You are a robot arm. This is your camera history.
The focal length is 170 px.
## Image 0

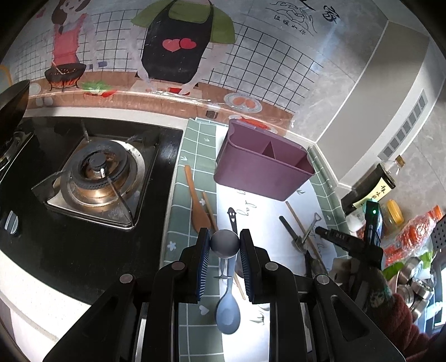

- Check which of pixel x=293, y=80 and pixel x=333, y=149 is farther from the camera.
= pixel x=333, y=149
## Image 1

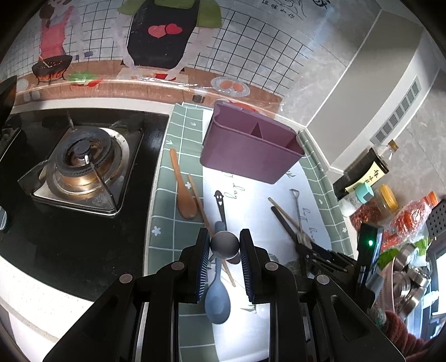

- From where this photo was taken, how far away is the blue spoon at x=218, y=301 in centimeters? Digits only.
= 20.1
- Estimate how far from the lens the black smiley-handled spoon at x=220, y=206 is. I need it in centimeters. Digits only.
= 30.0
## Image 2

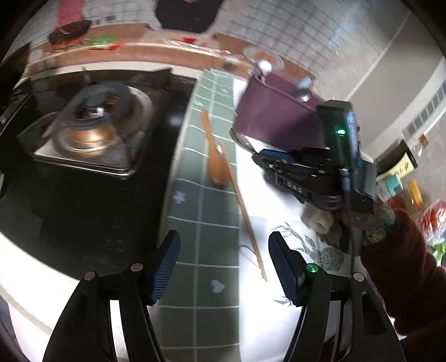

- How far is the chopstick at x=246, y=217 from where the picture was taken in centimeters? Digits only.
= 21.2
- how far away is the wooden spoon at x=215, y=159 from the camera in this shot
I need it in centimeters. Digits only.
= 23.5
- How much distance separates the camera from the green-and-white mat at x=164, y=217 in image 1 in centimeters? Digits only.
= 24.6
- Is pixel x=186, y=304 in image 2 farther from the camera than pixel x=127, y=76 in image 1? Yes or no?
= no
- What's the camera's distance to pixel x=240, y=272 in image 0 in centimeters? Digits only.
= 24.9
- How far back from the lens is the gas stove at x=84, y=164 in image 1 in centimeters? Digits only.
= 21.3
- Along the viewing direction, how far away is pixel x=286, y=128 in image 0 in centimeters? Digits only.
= 51.6
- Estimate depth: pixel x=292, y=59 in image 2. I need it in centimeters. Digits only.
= 34.0
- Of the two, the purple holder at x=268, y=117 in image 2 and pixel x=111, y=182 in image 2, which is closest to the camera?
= pixel x=111, y=182 in image 2
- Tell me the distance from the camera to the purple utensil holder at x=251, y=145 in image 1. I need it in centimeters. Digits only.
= 28.7
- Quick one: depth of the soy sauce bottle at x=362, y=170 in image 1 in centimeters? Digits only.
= 37.9
